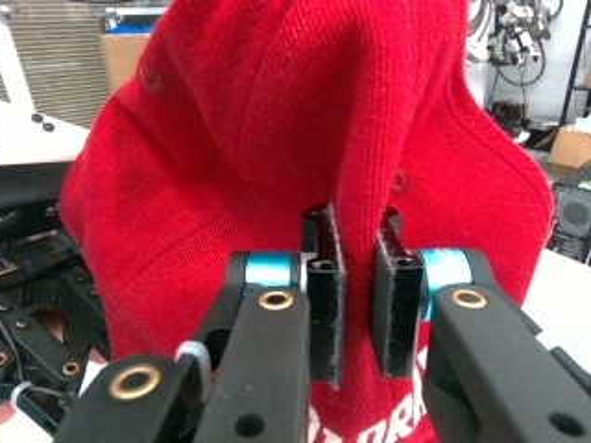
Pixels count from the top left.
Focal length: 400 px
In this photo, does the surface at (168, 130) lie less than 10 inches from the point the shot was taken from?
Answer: Yes
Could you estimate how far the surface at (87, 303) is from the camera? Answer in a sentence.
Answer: Looking through the camera, the surface at (87, 303) is about 6.9 inches away.
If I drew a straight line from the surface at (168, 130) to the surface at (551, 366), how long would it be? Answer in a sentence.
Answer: Taking depth into account, the surface at (168, 130) and the surface at (551, 366) are 3.9 inches apart.
